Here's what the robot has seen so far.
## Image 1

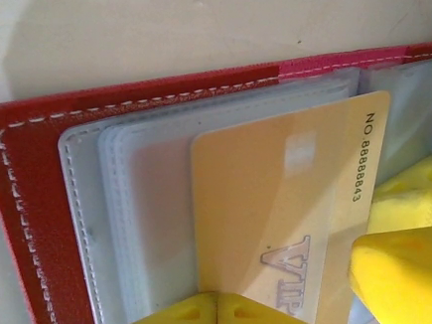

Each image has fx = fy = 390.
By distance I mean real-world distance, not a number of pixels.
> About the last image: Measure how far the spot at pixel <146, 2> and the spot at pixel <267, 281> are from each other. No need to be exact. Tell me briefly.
About 74 mm, straight-line.
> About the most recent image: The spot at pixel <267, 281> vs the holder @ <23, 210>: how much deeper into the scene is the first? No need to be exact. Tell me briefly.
37 mm farther.
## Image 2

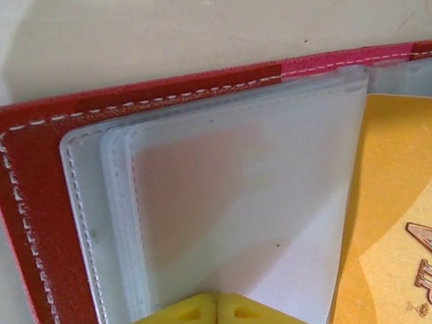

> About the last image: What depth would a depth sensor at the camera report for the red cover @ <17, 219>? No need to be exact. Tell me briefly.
66 mm from the camera.
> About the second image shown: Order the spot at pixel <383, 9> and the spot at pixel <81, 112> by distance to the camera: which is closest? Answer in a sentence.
It's the spot at pixel <81, 112>.
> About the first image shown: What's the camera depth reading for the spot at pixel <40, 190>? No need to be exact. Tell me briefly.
About 67 mm.
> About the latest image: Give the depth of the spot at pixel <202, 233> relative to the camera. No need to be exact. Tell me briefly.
Maybe 83 mm.
